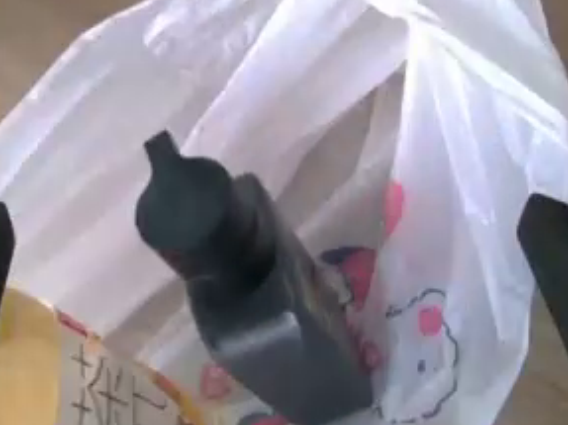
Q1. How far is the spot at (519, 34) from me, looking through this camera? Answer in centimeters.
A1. around 23.1 cm

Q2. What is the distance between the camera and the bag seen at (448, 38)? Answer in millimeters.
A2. around 217 mm

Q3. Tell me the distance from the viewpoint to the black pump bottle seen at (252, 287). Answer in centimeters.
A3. around 21.2 cm

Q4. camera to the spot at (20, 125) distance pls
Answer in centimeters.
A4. around 29.8 cm

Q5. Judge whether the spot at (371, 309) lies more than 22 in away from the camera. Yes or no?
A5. no

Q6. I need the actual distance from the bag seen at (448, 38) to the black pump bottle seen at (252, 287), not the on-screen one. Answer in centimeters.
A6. around 10.2 cm

